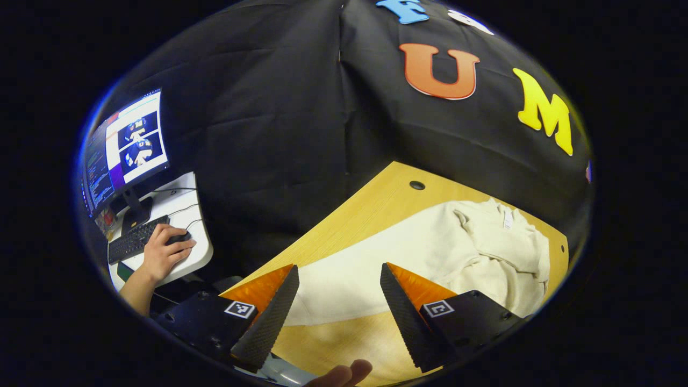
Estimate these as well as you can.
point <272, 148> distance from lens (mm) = 628
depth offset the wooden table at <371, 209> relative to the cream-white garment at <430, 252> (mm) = 139
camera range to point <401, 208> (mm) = 428
